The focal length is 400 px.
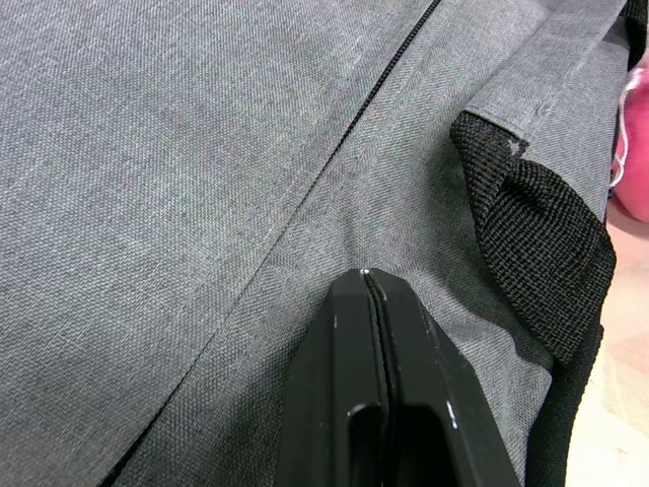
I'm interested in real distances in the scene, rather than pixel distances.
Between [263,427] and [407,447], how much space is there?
32 millimetres

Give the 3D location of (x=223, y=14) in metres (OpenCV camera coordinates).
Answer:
(-0.027, -0.060, 0.105)

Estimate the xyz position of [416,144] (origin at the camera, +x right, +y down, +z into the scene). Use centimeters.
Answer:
(2.5, -2.7, 11.0)

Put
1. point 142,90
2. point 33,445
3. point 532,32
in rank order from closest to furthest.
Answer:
point 33,445 → point 142,90 → point 532,32

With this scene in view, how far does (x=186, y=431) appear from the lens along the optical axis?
7.7 cm

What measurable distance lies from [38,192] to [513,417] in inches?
4.56

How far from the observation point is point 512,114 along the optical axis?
10.3 centimetres

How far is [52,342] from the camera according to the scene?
73mm

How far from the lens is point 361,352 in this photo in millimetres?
66

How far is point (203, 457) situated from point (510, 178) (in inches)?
3.63

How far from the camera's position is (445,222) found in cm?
10.8

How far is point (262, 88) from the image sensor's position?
0.103 m

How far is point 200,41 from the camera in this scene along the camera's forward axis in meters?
0.101

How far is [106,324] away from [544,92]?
122 millimetres

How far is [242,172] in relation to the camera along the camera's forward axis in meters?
0.096

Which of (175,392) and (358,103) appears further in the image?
(358,103)

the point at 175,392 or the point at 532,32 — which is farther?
the point at 532,32

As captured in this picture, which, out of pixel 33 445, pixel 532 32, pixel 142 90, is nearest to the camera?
pixel 33 445

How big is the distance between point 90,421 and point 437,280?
82 mm

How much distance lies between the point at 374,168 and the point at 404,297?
41 mm

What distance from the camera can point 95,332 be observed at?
0.248 feet

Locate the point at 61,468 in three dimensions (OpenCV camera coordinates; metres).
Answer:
(-0.045, 0.038, 0.067)

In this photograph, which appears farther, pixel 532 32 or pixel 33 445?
pixel 532 32
